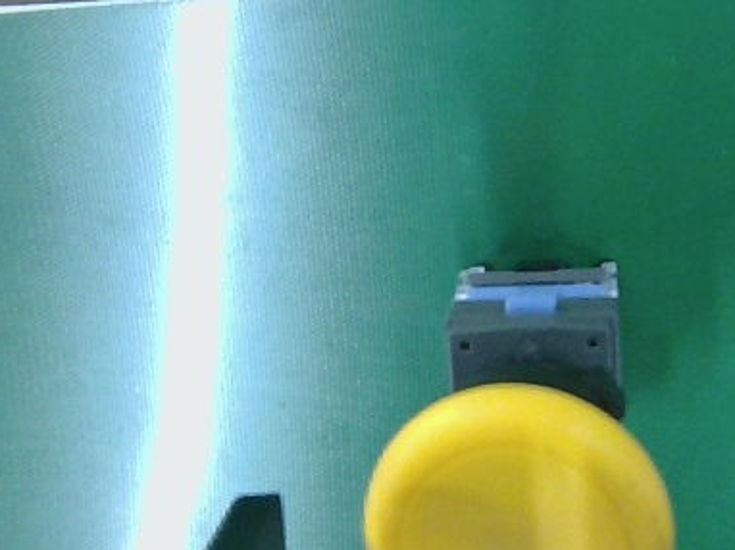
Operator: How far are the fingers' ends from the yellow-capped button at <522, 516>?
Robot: about 15mm
